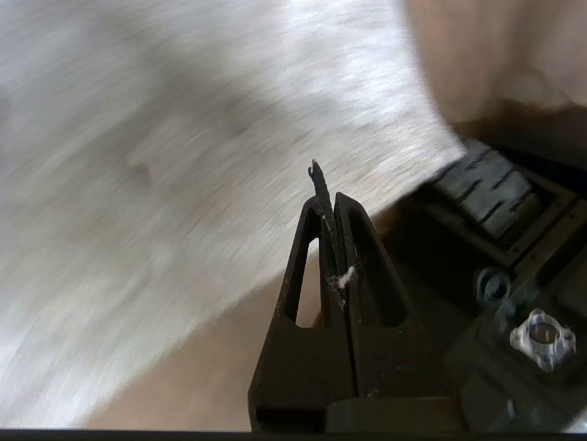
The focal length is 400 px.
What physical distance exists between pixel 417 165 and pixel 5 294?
0.306 meters

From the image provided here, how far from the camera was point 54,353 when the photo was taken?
0.936 ft

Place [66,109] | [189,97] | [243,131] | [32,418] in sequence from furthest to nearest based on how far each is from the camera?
[32,418], [243,131], [189,97], [66,109]

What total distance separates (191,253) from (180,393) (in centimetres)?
19.6

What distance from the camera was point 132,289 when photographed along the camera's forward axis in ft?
0.966

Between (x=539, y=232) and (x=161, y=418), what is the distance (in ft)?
1.334

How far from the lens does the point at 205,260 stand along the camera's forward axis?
0.321 meters

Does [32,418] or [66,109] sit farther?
[32,418]

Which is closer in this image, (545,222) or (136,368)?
(545,222)

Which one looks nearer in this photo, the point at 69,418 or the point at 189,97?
the point at 189,97

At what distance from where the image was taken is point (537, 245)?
0.947 feet

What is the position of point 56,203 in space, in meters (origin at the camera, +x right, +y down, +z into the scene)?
(-0.137, -0.010, 0.229)

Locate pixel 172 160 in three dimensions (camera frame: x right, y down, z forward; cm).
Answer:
(-7.8, -3.9, 25.7)

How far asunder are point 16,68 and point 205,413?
1.374ft

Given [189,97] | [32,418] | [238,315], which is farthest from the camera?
[238,315]

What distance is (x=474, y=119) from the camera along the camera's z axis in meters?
0.480

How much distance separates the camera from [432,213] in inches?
13.96

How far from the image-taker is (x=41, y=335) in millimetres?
270

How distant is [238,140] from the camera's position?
279mm

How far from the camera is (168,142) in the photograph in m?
0.250

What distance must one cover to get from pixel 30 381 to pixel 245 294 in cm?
18.0

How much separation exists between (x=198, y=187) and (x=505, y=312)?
231 millimetres

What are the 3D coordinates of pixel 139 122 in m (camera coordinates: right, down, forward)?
(-0.089, -0.057, 0.232)
